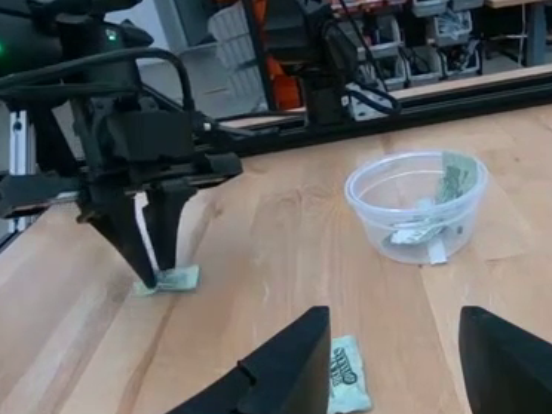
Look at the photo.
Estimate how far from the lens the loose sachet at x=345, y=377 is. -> 27.5 cm.
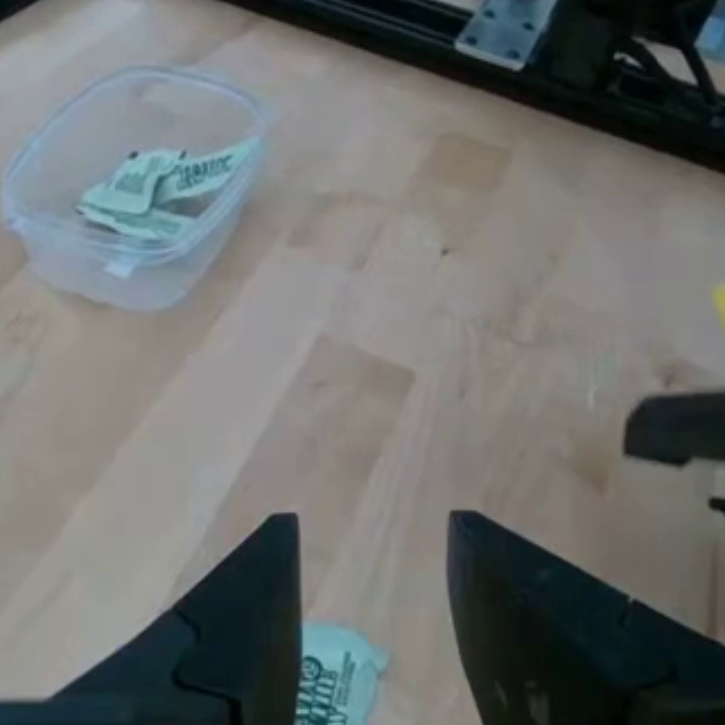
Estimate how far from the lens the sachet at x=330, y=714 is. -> 23.2 cm.
